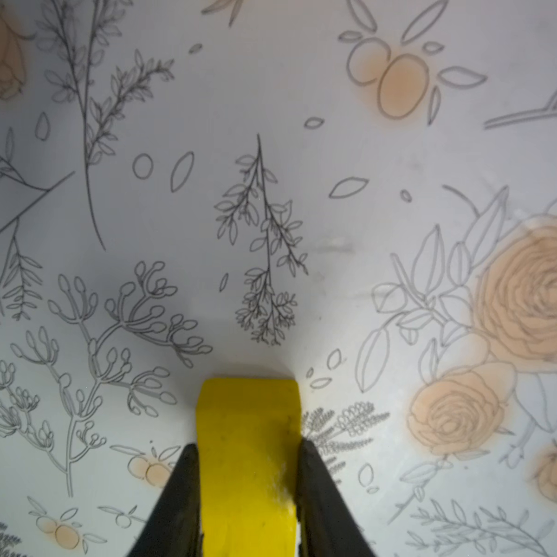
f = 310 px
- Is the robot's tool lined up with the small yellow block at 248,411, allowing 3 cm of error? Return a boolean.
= true
